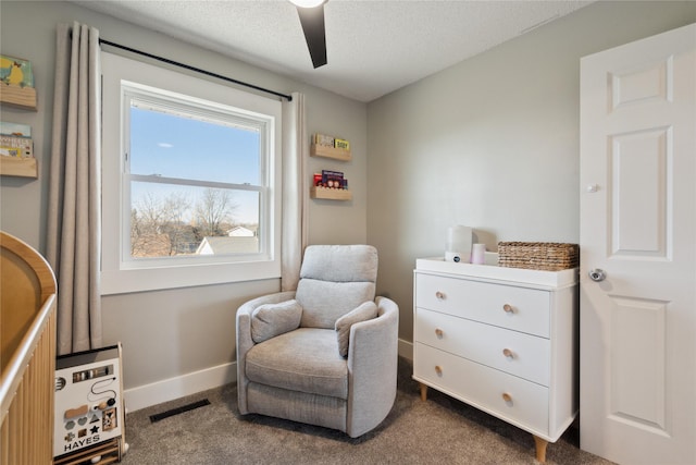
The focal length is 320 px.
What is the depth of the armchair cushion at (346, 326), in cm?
184.2
